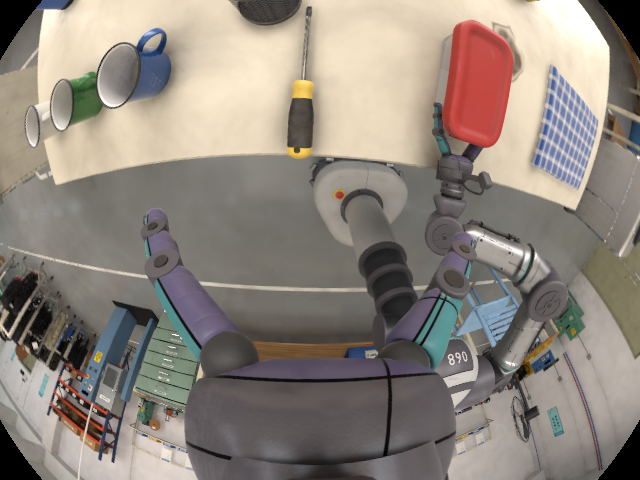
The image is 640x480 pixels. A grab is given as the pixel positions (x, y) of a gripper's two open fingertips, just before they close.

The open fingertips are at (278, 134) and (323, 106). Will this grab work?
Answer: Yes

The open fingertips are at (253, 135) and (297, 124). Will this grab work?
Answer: No

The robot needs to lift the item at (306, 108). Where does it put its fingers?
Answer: [[281, 117], [321, 119]]

